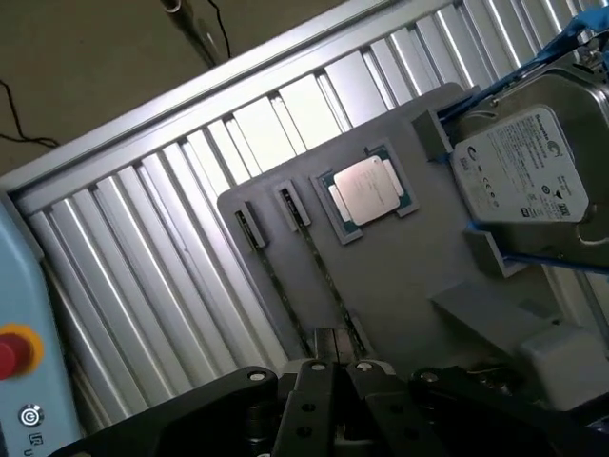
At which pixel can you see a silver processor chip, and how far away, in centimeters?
(366, 190), 27.3 centimeters

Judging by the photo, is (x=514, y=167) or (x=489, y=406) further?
(x=514, y=167)

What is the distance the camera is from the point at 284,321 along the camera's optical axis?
0.294 meters

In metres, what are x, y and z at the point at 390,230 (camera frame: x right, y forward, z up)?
(0.067, 0.288, 0.001)

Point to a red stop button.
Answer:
[12, 353]

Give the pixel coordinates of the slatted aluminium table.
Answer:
(190,248)

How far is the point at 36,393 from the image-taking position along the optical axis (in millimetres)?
264

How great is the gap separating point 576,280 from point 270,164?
0.865ft

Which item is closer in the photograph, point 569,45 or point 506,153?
point 569,45

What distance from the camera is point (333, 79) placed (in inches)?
11.40

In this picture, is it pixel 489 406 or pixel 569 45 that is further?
pixel 569 45

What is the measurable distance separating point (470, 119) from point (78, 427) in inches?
13.65

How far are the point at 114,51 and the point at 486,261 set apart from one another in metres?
1.228

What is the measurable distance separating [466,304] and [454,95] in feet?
0.511

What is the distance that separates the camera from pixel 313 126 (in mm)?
291

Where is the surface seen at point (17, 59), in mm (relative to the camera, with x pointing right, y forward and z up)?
(-862, 1116, 522)

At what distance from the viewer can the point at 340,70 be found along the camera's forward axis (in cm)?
28.9

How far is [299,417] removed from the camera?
8.1 cm

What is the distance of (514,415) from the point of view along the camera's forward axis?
0.275 feet

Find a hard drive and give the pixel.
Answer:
(519, 171)

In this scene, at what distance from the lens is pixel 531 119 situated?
17.8 centimetres

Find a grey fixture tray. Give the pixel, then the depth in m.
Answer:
(399, 275), 0.290 m
